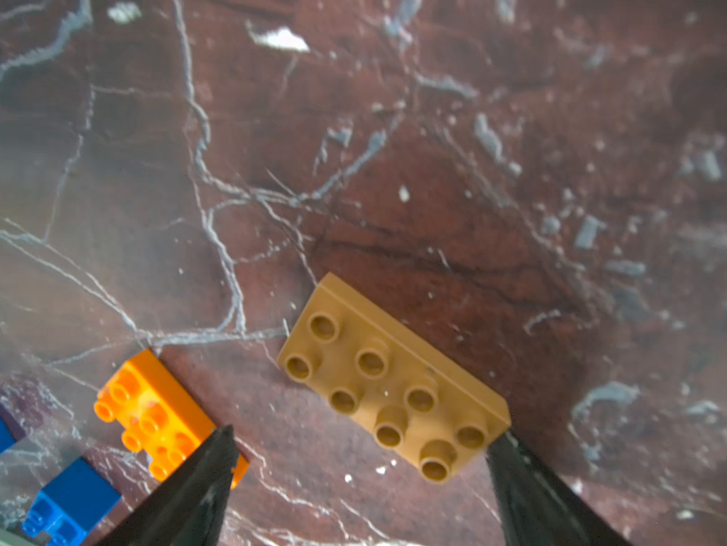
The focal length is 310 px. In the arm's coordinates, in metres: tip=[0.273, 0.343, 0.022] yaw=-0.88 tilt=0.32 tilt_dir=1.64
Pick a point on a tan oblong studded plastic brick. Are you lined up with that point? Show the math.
Tan oblong studded plastic brick: pixel (395, 392)
Spot straight below the gripper: (362, 439)
Gap right in the picture ≈ 0.010 m
Gap up in the picture ≈ 0.019 m
Picture right, in the arm's axes = (cos(yaw), sin(yaw)) = (cos(-0.88), sin(-0.88)) = (0.637, -0.771)
Picture up, in the arm's axes = (-sin(yaw), cos(yaw)) = (0.771, 0.637)
Move = gap right × picture right + gap up × picture up = 0.010 × (0.637, -0.771) + 0.019 × (0.771, 0.637) = (0.021, 0.004) m
Goal = tip + move = (0.273, 0.343) + (0.021, 0.004) = (0.294, 0.347) m
Distance to move = √(0.021² + 0.004²) = 0.021 m
Lined up (within 0.02 m)? 0.021 ≥ 0.02, so no
